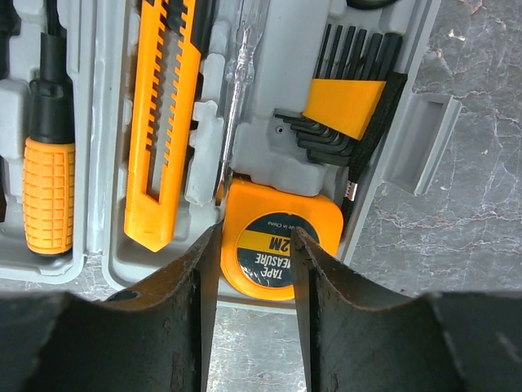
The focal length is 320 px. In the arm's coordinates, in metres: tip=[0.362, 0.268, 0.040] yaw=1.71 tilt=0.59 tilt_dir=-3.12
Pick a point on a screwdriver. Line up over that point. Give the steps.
Screwdriver: at (47, 192)
Where the gripper would land: (254, 233)
Offset right in the image ≈ -0.090 m
Offset up in the image ≈ 0.023 m
Image right, in the arm's axes = (cos(yaw), sin(yaw)) = (cos(1.71), sin(1.71)) = (-0.139, 0.990)
Image up, in the arm's axes = (-sin(yaw), cos(yaw)) = (-0.990, -0.139)
Move = offset right * image right + offset up * image up = -0.090 * (-0.139, 0.990) + 0.023 * (-0.990, -0.139) = (-0.010, -0.092) m
New position = tip + move = (0.362, 0.268) + (-0.010, -0.092) = (0.352, 0.176) m
Length of the move = sqrt((-0.010)^2 + (-0.092)^2) = 0.093 m
Lined up to begin with (within 0.02 m)? 0.093 >= 0.02, so no
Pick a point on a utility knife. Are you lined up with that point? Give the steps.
Utility knife: at (160, 122)
Where the gripper would land: (254, 233)
Offset right in the image ≈ -0.039 m
Offset up in the image ≈ 0.052 m
Image right, in the arm's axes = (cos(yaw), sin(yaw)) = (cos(1.71), sin(1.71)) = (-0.139, 0.990)
Image up, in the arm's axes = (-sin(yaw), cos(yaw)) = (-0.990, -0.139)
Move = offset right * image right + offset up * image up = -0.039 * (-0.139, 0.990) + 0.052 * (-0.990, -0.139) = (-0.046, -0.046) m
New position = tip + move = (0.362, 0.268) + (-0.046, -0.046) = (0.316, 0.222) m
Length of the move = sqrt((-0.046)^2 + (-0.046)^2) = 0.065 m
Lined up (within 0.02 m)? 0.065 >= 0.02, so no
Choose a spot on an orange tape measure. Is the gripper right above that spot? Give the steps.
Orange tape measure: at (281, 253)
Where the gripper would land: (254, 233)
Offset right in the image ≈ 0.014 m
Offset up in the image ≈ -0.011 m
Image right, in the arm's axes = (cos(yaw), sin(yaw)) = (cos(1.71), sin(1.71)) = (-0.139, 0.990)
Image up, in the arm's axes = (-sin(yaw), cos(yaw)) = (-0.990, -0.139)
Move = offset right * image right + offset up * image up = 0.014 * (-0.139, 0.990) + (-0.011) * (-0.990, -0.139) = (0.009, 0.015) m
New position = tip + move = (0.362, 0.268) + (0.009, 0.015) = (0.371, 0.283) m
Length of the move = sqrt(0.009^2 + 0.015^2) = 0.017 m
Lined up (within 0.02 m)? 0.017 < 0.02, so yes
